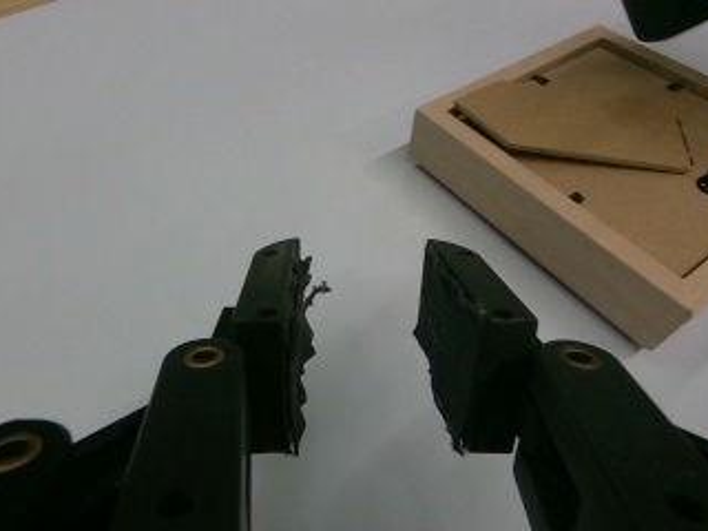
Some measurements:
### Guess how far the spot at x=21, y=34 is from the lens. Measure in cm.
around 28.5 cm

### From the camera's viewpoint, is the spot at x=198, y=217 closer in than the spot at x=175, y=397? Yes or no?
no

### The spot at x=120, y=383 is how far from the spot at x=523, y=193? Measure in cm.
around 15.6 cm

